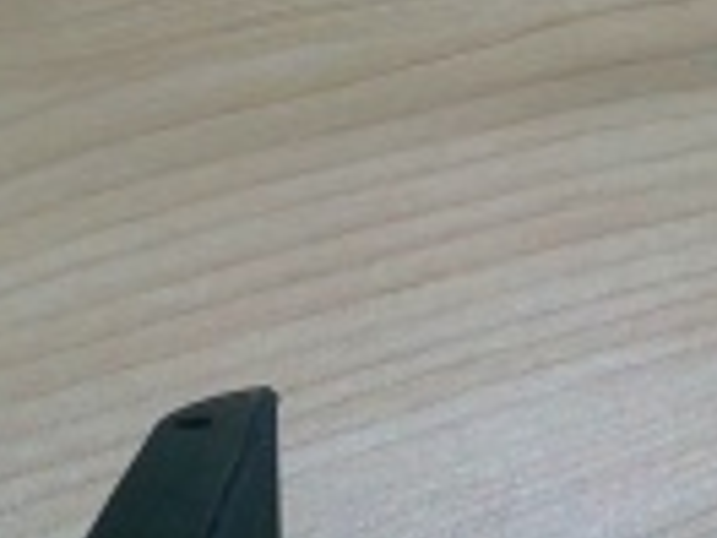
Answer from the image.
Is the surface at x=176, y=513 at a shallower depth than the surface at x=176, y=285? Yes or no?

Yes.

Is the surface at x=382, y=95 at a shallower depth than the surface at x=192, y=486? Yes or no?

No.

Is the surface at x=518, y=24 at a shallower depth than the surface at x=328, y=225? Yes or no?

No.

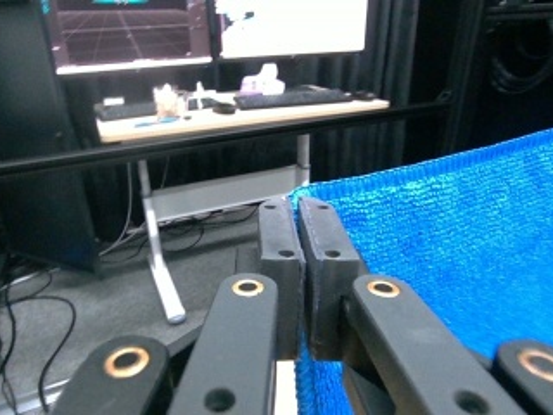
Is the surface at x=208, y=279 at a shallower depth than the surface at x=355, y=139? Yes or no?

Yes.

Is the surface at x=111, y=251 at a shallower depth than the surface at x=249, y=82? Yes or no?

No.

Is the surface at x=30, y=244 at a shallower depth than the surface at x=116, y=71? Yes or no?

No.

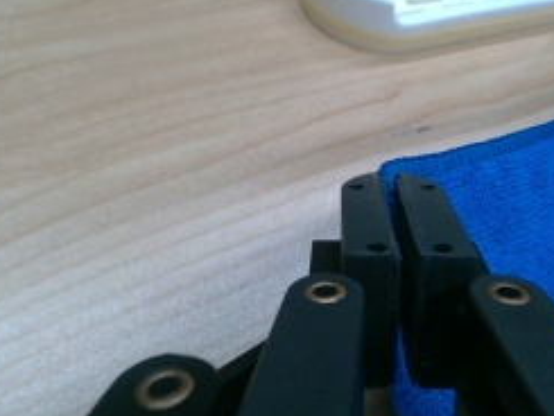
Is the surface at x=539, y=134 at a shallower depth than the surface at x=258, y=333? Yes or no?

No.

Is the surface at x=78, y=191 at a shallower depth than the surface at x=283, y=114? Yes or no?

Yes.

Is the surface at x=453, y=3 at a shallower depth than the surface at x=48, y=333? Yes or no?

No.

